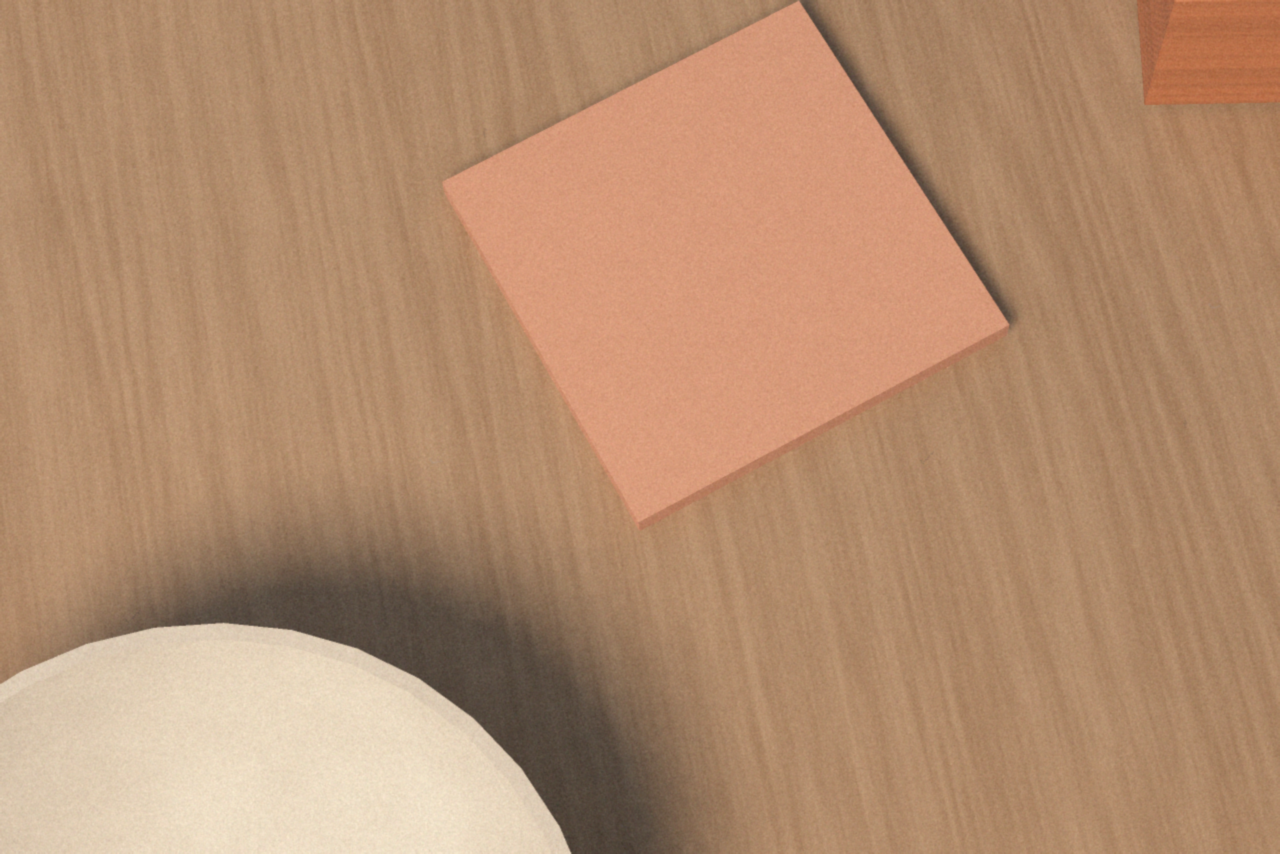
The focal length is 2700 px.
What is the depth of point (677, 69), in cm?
55.8
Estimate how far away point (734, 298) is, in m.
0.540
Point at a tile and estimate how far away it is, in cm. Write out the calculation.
Position in the image: (723, 263)
Endpoints: (539, 357), (903, 163)
Apparent span = √((903 - 539)² + (357 - 163)²) = 412 px
Actual span ≈ 8.4 cm
Depth = focal length · actual span / apparent span = 2700 · 8.4 / 412 = 55.0 cm
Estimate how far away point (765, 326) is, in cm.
53.8
